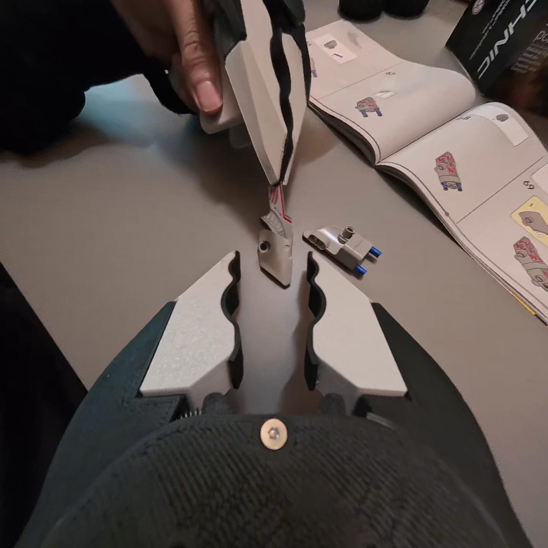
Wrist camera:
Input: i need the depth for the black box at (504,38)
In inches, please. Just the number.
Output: 8
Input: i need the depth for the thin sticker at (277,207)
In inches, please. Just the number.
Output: 5
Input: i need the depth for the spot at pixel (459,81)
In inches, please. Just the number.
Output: 8
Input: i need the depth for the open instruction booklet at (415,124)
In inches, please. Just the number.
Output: 8
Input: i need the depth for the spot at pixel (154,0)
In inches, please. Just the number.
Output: 5
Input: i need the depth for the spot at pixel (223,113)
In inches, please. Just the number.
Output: 5
